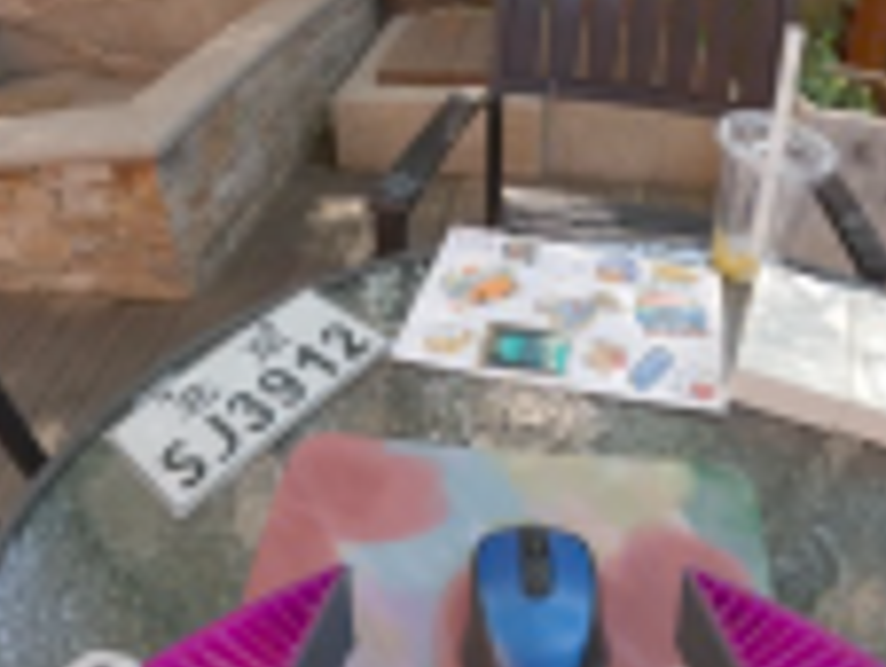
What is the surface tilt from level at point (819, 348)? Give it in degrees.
1
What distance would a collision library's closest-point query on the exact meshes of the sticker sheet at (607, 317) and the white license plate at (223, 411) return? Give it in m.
0.01
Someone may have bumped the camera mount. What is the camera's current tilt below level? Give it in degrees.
42
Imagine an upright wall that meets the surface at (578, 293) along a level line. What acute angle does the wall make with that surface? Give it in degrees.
88
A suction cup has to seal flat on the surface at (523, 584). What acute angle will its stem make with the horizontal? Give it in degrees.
76
